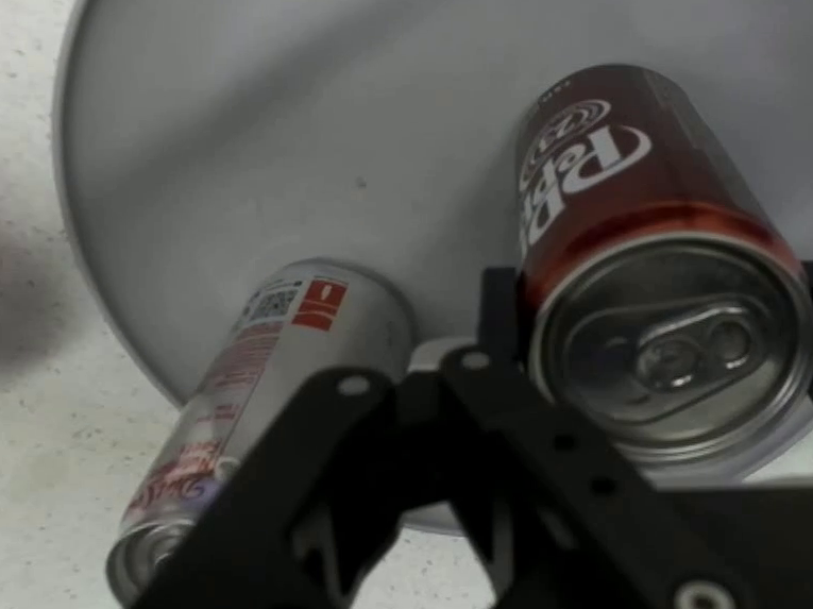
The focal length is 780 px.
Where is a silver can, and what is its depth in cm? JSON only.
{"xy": [248, 392], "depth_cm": 20.2}
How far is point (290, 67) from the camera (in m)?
0.230
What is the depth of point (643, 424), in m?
0.154
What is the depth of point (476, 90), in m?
0.231
